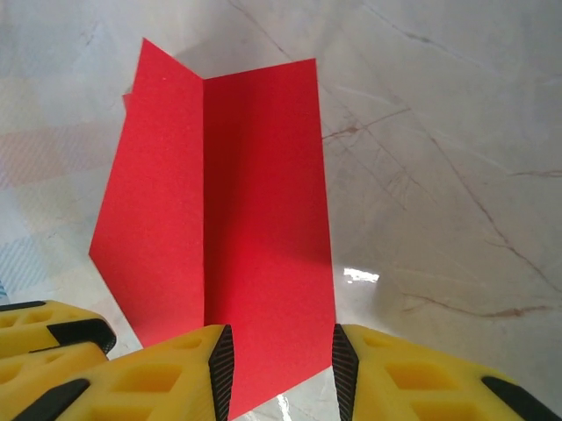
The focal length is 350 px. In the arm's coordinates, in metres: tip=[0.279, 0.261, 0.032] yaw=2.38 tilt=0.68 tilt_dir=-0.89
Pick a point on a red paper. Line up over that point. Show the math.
Red paper: pixel (266, 275)
Spot straight below the gripper: (324, 303)
Offset right in the picture ≈ -0.023 m
Offset up in the picture ≈ 0.002 m
Picture right, in the arm's axes = (cos(yaw), sin(yaw)) = (cos(2.38), sin(2.38)) = (-0.724, 0.690)
Picture up, in the arm's axes = (-sin(yaw), cos(yaw)) = (-0.690, -0.724)
Move = offset right · picture right + offset up · picture up = -0.023 · (-0.724, 0.690) + 0.002 · (-0.690, -0.724) = (0.015, -0.017) m
Target = tip + move = (0.279, 0.261) + (0.015, -0.017) = (0.294, 0.244) m
Distance to move = √(0.015² + (-0.017)²) = 0.023 m
Lined up to begin with (within 0.02 m)? 0.023 ≥ 0.02, so no
